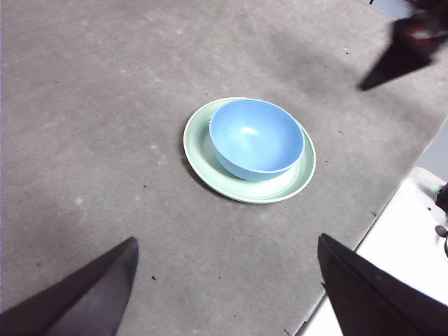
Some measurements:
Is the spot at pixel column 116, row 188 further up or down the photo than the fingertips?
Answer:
In the photo, the spot at pixel column 116, row 188 appears further up.
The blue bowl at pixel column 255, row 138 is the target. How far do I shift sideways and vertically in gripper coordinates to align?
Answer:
Move 4.1 centimeters right and 6.2 centimeters down.
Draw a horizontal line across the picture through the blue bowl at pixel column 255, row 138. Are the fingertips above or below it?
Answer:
The fingertips appear below the blue bowl at pixel column 255, row 138 in the picture.
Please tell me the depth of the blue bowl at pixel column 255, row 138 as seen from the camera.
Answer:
Estimated at 50.6 centimeters.
